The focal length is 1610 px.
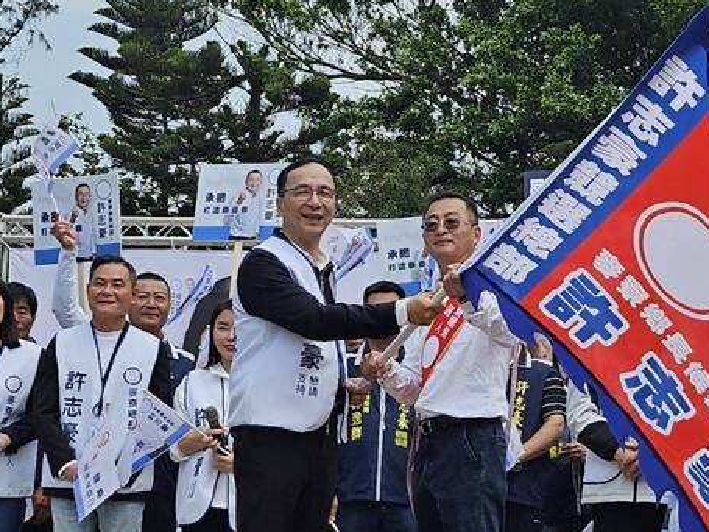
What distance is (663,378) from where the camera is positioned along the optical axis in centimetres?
480

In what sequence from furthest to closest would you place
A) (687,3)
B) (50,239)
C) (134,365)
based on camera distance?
(687,3) > (50,239) > (134,365)

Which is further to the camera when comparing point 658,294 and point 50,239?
point 50,239

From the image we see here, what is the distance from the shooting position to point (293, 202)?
5.48 meters

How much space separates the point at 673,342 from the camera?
190 inches

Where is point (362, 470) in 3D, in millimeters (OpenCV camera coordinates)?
(38, 997, 7842)

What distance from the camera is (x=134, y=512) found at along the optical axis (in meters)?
7.18

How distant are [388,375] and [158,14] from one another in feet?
80.6

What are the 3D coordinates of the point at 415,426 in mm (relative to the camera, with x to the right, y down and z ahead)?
(231, 611, 6105)

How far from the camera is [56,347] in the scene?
7.39 metres

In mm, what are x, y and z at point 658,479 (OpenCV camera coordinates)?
(905, 636, 4741)

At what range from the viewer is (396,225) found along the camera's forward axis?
1189 centimetres

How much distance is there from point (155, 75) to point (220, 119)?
1575 millimetres

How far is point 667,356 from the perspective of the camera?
15.8 ft

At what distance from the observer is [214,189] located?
1193cm

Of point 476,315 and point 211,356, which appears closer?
point 476,315

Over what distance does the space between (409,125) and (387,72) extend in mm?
2040

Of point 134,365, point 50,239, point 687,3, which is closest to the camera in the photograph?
point 134,365

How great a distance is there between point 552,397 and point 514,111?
1646cm

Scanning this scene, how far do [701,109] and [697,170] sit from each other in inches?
7.8

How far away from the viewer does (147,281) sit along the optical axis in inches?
325

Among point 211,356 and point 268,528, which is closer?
point 268,528

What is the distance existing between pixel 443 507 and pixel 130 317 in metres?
3.07
